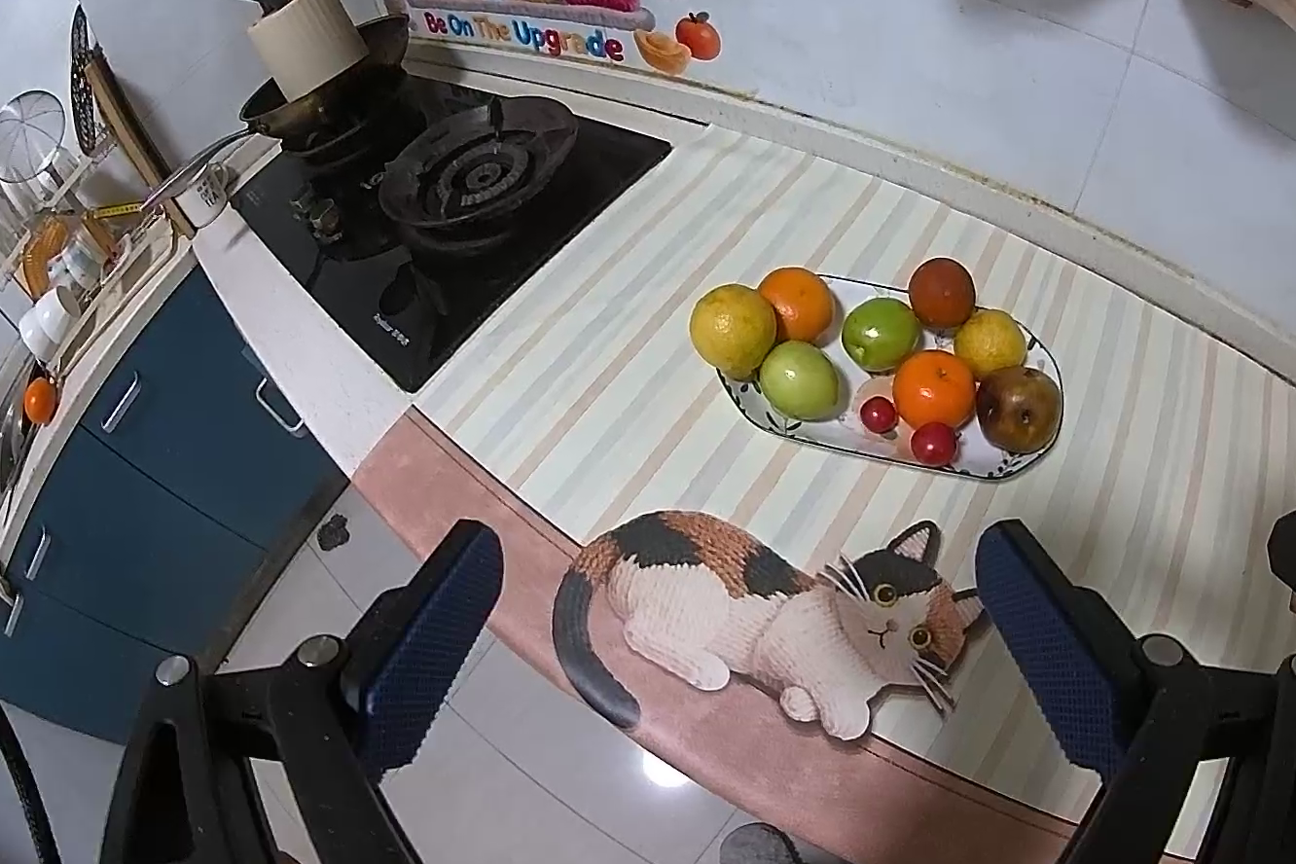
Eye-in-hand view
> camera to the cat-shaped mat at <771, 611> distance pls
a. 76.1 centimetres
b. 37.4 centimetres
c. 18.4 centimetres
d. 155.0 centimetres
b.
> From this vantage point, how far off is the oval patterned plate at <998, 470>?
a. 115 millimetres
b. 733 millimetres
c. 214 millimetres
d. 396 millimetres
d.
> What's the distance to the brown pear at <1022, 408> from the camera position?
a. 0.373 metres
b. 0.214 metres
a.
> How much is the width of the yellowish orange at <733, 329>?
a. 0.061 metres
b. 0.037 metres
a.
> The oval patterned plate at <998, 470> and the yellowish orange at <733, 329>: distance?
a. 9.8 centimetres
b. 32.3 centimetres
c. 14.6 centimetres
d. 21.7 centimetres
d.
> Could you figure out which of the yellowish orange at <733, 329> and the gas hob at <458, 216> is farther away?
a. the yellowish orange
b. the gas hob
b.
